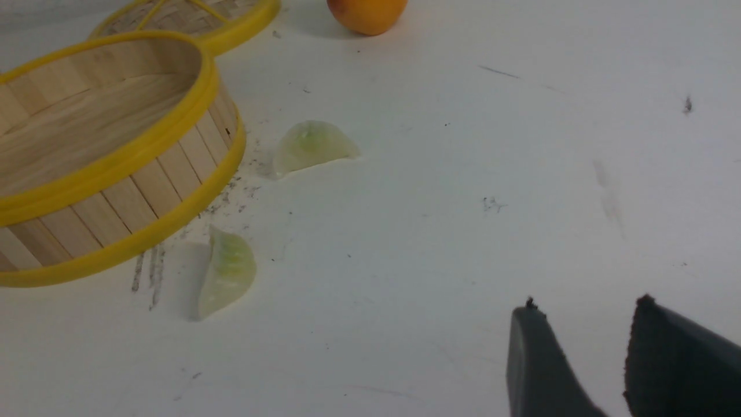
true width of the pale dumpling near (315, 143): 3.2 centimetres
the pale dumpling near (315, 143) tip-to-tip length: 5.1 centimetres
